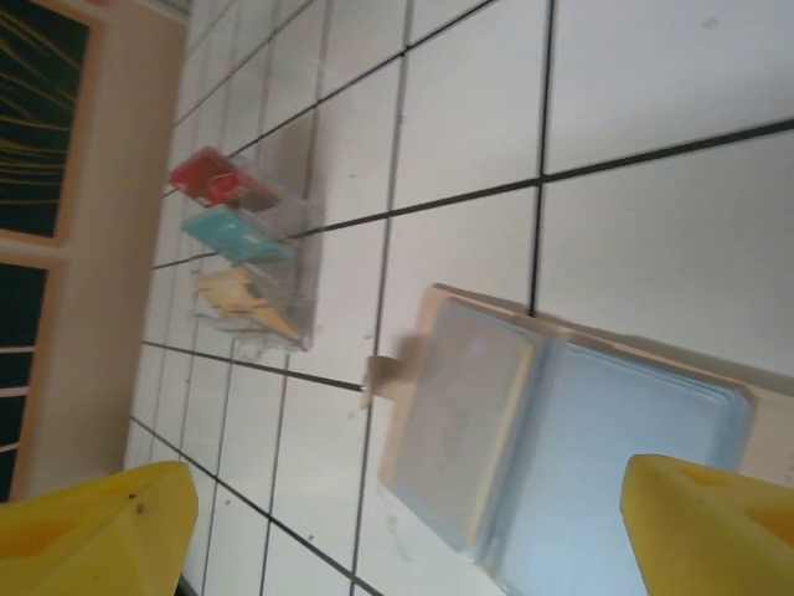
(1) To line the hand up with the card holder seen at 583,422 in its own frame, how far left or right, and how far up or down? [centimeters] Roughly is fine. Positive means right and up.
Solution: (+6, -4)
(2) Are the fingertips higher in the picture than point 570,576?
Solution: yes
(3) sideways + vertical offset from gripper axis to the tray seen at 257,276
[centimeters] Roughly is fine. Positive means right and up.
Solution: (-9, -5)
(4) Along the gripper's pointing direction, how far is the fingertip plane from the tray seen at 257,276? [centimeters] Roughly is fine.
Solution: 21
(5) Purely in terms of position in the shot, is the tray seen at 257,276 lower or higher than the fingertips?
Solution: higher
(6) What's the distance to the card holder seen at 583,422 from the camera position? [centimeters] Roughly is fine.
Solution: 17
